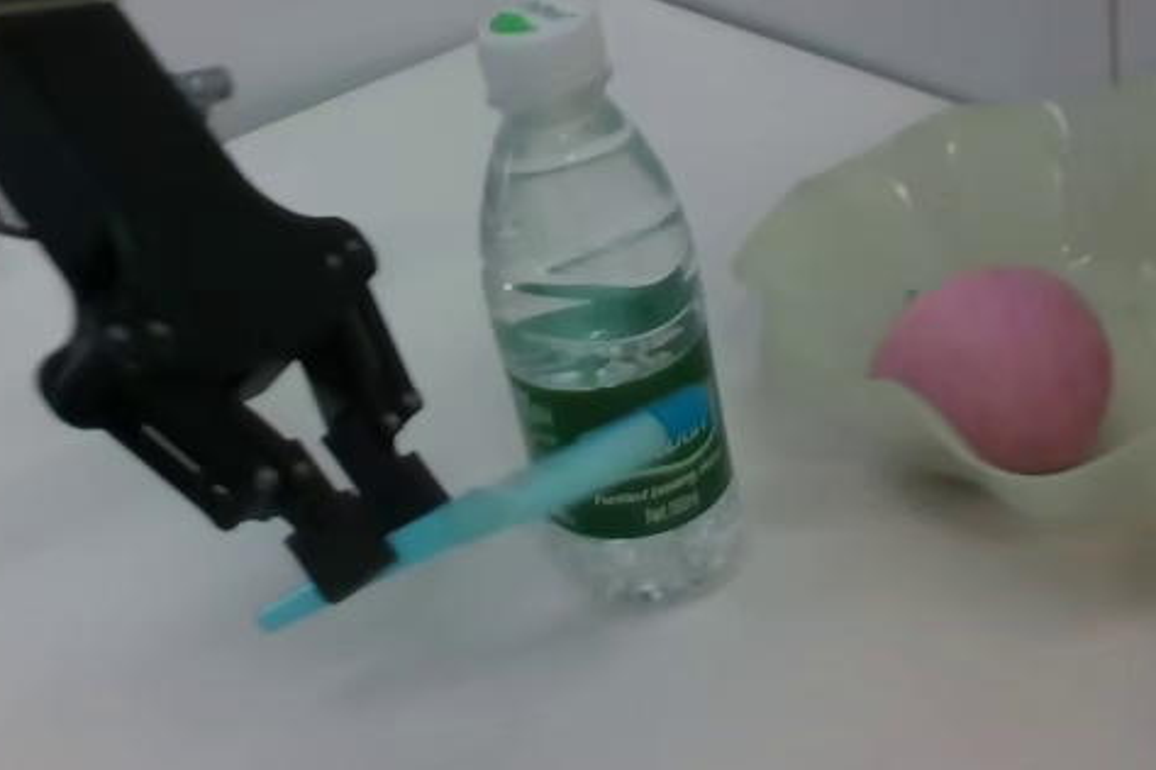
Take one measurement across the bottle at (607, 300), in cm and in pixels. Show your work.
Real size ≈ 5.8 cm
Opposite edges: (491, 322), (700, 284)
Apparent size = √((700 - 491)² + (322 - 284)²) = 212 px
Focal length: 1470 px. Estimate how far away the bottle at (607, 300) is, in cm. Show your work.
Depth = focal length × real size / apparent size = 1470 × 5.8 / 212 = 40.2 cm
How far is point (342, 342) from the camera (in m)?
0.35
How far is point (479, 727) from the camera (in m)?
0.42
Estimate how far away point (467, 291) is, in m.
0.64
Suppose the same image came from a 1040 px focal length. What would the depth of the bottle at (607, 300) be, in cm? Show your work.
Depth = focal length × real size / apparent size = 1040 × 5.8 / 212 = 28.5 cm
